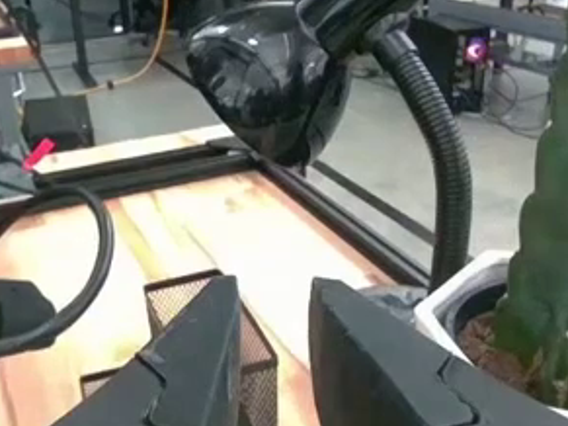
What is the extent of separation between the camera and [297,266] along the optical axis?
2.020ft

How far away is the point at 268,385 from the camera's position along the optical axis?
0.336m

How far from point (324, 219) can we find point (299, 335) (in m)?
0.191

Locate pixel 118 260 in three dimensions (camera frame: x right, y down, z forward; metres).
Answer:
(-0.165, 0.047, 0.618)

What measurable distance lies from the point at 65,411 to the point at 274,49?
11.36 inches

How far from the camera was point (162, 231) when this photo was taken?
26.49 inches

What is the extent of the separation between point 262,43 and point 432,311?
207 millimetres

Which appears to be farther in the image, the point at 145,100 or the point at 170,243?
the point at 145,100

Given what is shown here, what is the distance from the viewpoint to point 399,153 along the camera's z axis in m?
3.086

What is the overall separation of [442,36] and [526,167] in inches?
34.53

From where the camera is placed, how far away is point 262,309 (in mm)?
552

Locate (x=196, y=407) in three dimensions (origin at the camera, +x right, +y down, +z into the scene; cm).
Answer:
(-0.9, 1.9, 6.4)

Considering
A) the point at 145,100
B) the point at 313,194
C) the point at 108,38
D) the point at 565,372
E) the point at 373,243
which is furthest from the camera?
the point at 108,38

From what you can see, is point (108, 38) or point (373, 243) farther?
point (108, 38)

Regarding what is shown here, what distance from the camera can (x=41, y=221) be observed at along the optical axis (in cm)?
69.1

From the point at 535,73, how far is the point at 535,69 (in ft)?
0.492

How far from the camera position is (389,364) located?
0.076m

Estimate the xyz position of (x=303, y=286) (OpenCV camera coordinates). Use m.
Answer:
(0.016, 0.066, 0.585)

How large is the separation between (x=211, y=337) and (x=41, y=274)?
0.561 metres

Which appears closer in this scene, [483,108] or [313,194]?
[313,194]

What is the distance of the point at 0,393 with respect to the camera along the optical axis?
1.476 feet

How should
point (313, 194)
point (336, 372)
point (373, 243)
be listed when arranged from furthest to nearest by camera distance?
point (313, 194) → point (373, 243) → point (336, 372)

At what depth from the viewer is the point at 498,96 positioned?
3566 mm
